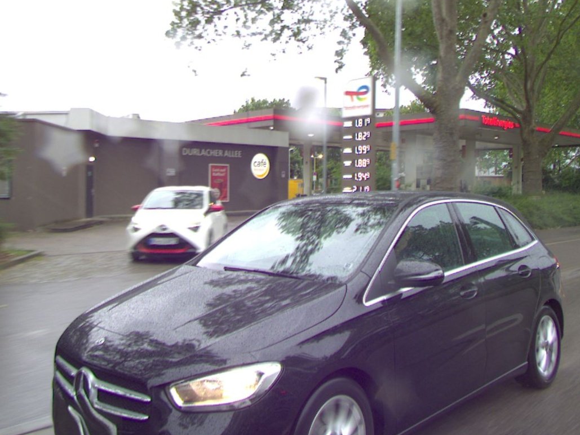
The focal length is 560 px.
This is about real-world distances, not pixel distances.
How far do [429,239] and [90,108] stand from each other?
18.3 metres

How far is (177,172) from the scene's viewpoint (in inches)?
995

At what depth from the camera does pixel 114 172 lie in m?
23.4

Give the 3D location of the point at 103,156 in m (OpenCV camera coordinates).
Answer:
(-7.98, -2.51, 23.05)

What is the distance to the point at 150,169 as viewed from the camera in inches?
977

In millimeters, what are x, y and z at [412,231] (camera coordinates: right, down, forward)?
(806, 84, 3907)

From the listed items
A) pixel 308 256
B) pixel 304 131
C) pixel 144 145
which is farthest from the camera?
pixel 304 131

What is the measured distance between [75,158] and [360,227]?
17268 millimetres

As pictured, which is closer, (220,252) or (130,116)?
(220,252)

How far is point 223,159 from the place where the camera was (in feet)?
91.4

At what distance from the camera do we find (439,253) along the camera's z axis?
4.26 metres

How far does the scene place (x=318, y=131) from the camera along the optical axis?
37.1m

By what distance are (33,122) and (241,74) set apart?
24.0 ft

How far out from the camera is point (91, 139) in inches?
858

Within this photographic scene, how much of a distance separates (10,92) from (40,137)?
9147 mm

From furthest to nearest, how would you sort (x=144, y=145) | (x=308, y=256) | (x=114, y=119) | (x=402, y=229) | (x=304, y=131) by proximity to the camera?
(x=304, y=131) > (x=144, y=145) > (x=114, y=119) > (x=308, y=256) > (x=402, y=229)

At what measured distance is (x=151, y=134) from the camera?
24.2 m

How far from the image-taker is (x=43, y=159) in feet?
55.1

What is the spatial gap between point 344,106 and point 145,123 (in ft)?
37.3

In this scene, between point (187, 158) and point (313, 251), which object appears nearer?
point (313, 251)

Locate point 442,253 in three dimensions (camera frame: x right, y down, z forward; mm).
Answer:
(1065, 243, 4188)

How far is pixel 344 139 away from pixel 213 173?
12802 mm

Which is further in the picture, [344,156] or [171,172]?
[171,172]
